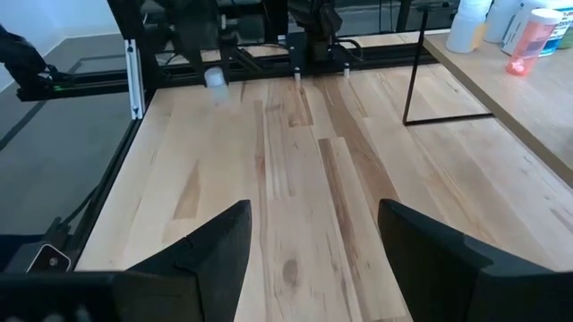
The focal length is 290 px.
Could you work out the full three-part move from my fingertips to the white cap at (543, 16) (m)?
right 0.24, up 0.09 and forward 0.22
